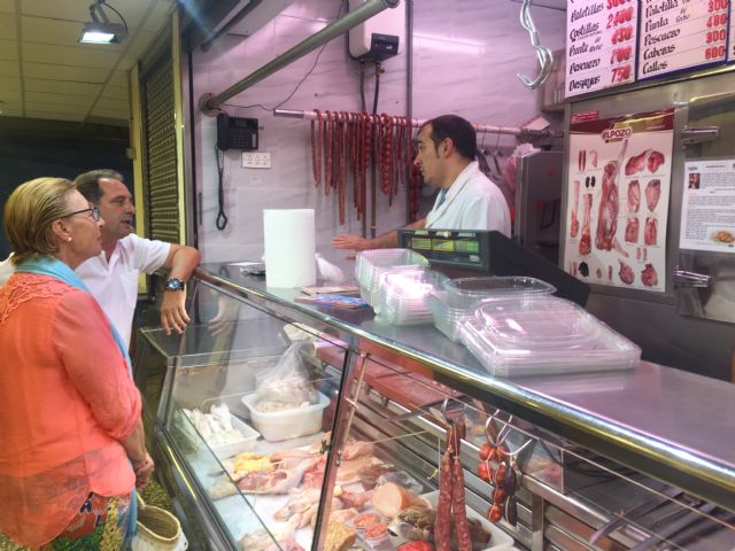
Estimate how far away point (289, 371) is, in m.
2.617
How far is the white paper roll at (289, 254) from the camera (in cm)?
218.9
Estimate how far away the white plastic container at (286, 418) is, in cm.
248.6
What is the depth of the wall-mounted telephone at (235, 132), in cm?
422.3
